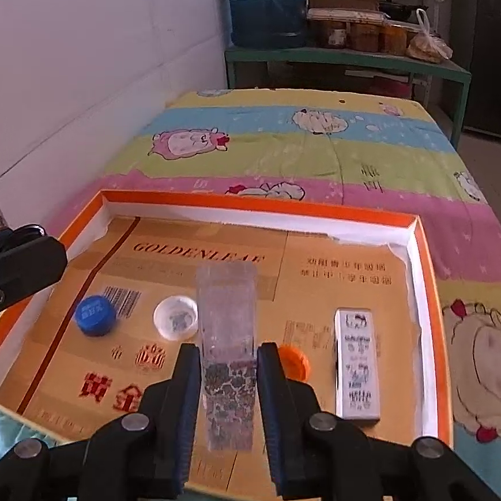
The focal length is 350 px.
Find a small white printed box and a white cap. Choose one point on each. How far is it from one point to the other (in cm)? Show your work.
Small white printed box: pixel (357, 364), depth ≈ 19.8 cm
White cap: pixel (175, 316), depth ≈ 23.5 cm
Difference in the image plane ≈ 11.6 cm
Depth difference = 23.5 - 19.8 = 3.7 cm
Distance = √(difference in the image plane² + depth difference²) = √(11.6² + 3.7²) = 12.2 cm
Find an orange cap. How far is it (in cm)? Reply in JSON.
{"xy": [295, 360], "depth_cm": 20.4}
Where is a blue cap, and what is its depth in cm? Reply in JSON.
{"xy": [94, 315], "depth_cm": 23.5}
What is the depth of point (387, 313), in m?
0.236
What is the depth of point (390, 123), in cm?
50.0
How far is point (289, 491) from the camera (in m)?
0.066
